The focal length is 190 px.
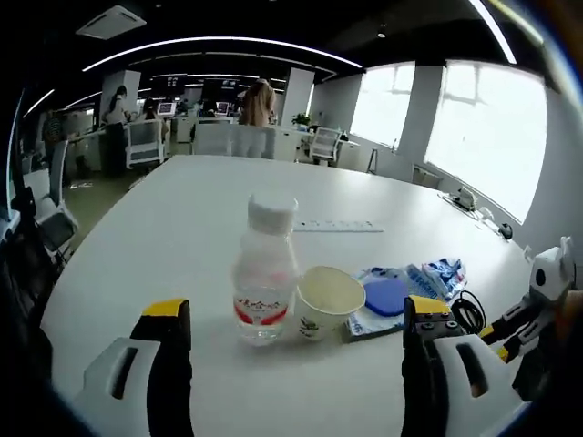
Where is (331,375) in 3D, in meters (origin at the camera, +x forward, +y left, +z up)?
(0.159, -0.038, -0.181)

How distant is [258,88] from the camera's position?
2.111 meters

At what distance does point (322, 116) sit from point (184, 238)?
20.616 feet

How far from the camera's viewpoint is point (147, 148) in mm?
1637

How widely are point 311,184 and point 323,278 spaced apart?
523 mm

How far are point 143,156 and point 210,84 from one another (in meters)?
1.720

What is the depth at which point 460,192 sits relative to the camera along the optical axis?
45.39 inches

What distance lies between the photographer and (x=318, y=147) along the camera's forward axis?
3.127 m

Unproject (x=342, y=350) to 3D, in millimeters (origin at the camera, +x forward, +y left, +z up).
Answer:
(190, -57, -167)

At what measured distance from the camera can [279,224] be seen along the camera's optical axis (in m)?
0.113

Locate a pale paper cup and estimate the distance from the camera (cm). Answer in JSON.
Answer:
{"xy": [328, 300], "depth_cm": 22.2}

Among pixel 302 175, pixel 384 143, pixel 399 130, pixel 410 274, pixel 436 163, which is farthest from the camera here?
pixel 384 143

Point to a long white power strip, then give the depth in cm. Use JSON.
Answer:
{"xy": [332, 225], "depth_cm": 46.0}

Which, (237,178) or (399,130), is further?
(399,130)

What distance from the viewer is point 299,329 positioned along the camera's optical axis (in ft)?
0.638

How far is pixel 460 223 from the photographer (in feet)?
2.363

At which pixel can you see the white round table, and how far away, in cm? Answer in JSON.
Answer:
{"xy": [182, 209], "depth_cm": 39.3}

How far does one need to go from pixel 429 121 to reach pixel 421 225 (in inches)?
101.95

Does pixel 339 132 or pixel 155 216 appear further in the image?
pixel 339 132

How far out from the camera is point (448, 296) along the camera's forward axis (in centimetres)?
27.5
